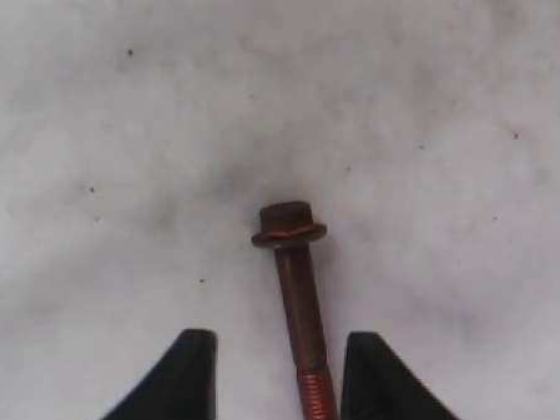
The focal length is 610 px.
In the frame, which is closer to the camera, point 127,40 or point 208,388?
point 208,388

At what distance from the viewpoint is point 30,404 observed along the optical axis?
0.17 meters

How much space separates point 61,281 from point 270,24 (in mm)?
92

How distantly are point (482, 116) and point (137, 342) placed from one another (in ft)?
0.40

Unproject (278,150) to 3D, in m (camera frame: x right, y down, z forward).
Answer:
(0.000, -0.017, 0.177)

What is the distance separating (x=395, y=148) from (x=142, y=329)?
0.295ft

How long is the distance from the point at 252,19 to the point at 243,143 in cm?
3.5

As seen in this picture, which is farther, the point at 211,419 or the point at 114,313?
the point at 114,313

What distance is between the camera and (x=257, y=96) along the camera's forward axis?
17.5cm

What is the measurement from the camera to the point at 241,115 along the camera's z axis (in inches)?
6.88

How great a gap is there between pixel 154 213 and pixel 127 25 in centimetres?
5.2

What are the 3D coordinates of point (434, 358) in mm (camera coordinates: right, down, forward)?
(47, 45, 187)

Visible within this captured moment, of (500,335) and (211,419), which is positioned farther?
(500,335)

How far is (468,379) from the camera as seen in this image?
189 mm

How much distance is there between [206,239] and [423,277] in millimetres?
66

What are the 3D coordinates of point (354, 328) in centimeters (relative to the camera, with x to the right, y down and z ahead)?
(2.2, 3.5, 18.2)

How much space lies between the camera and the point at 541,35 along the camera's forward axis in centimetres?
18.9

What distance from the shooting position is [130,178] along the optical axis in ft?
0.56

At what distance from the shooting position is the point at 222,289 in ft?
0.58

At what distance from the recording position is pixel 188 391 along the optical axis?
9.0 centimetres

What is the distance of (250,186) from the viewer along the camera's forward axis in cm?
17.6
